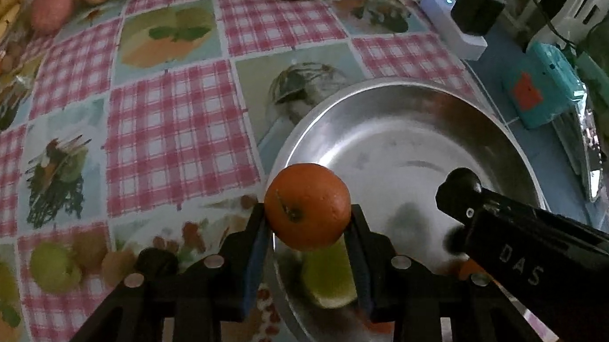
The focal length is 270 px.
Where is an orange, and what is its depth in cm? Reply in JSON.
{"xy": [307, 202], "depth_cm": 9.6}
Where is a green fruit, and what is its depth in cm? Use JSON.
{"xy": [327, 275], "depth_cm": 13.0}
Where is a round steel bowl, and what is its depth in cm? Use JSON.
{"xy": [391, 136], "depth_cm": 21.1}
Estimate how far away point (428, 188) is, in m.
0.195
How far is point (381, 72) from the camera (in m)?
0.248
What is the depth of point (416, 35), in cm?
28.6
